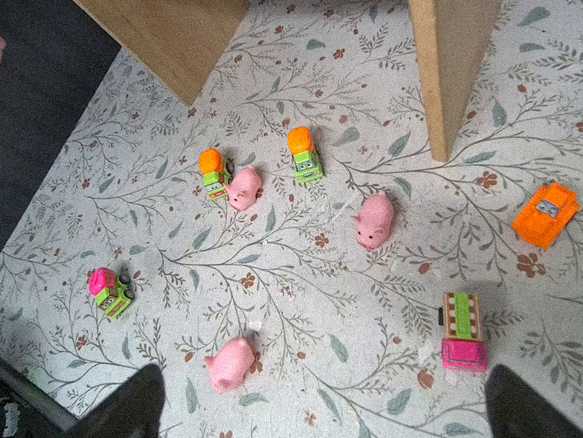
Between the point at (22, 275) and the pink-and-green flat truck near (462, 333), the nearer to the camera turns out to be the pink-and-green flat truck near (462, 333).
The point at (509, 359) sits 22.7 cm from the camera.
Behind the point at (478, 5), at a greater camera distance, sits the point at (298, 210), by 11.8 cm.
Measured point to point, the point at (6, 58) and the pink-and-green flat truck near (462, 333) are 80.4 cm apart.
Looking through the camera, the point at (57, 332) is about 45.7 cm away.
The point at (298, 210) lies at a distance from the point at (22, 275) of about 45.3 cm.
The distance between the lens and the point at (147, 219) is 45.8 cm.
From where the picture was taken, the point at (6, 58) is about 61.0 cm away.
